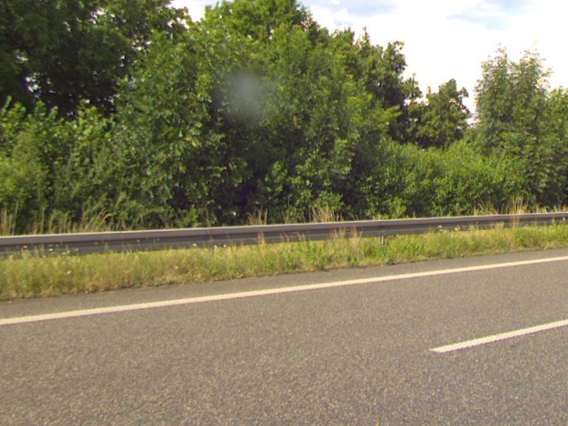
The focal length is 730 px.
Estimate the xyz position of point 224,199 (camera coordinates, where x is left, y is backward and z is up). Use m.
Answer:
(1.24, -15.48, 0.28)

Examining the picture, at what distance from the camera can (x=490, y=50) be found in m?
22.9

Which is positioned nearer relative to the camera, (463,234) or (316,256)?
(316,256)

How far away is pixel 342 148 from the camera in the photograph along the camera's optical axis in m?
17.6

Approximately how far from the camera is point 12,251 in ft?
32.4

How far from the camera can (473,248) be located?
1515 cm

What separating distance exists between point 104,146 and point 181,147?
5.23ft

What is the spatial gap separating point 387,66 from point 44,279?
820 inches

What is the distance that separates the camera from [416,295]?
9368 millimetres

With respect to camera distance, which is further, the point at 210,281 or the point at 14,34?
the point at 14,34

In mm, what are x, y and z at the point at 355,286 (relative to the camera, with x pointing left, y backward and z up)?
(-1036, -10354, -995)

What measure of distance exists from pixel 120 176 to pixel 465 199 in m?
9.26

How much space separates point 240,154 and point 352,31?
45.5 feet

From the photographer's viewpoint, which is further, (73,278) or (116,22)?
(116,22)

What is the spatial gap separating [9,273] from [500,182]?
591 inches

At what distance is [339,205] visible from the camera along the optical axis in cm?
1650

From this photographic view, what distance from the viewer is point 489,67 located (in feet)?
75.4

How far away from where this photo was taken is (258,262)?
11.9 m

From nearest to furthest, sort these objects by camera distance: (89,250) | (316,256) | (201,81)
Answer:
1. (89,250)
2. (316,256)
3. (201,81)

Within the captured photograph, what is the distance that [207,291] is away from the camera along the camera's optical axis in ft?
32.6

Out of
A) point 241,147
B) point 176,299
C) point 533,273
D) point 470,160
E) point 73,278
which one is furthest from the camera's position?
point 470,160

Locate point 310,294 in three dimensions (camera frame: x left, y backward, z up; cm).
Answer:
(-36, -945, -101)

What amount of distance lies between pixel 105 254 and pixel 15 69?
9.71m
